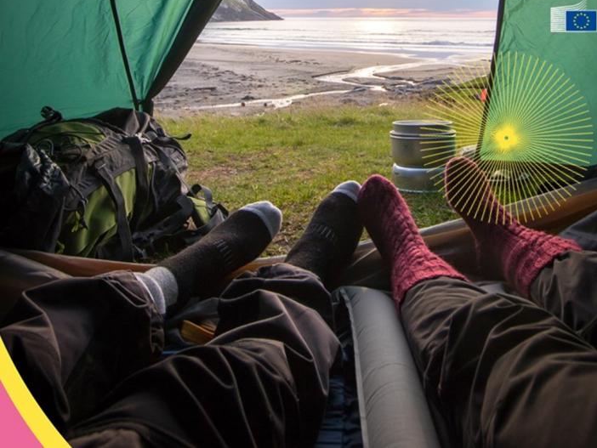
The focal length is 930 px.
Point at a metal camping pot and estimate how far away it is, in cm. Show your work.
Pixel: (420, 153)
Edge pixels: (408, 191), (430, 121)
Apparent span = sqrt((430 - 408)**2 + (191 - 121)**2) = 73 px
Actual span ~ 19.1 cm
Distance from the camera = focal length * actual span / apparent span = 930 * 19.1 / 73 = 243.3 cm
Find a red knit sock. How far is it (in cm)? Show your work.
Pixel: (500, 229)
Edge pixels: (446, 169), (539, 273)
Apparent span = sqrt((539 - 446)**2 + (273 - 169)**2) = 140 px
Actual span ~ 26.8 cm
Distance from the camera = focal length * actual span / apparent span = 930 * 26.8 / 140 = 178.0 cm
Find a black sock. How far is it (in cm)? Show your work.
Pixel: (224, 250)
Edge pixels: (177, 285), (278, 210)
Apparent span = sqrt((278 - 177)**2 + (285 - 210)**2) = 126 px
Actual span ~ 24.7 cm
Distance from the camera = focal length * actual span / apparent span = 930 * 24.7 / 126 = 182.3 cm
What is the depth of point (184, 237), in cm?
204.8
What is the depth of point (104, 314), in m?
1.42
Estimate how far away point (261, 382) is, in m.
1.33
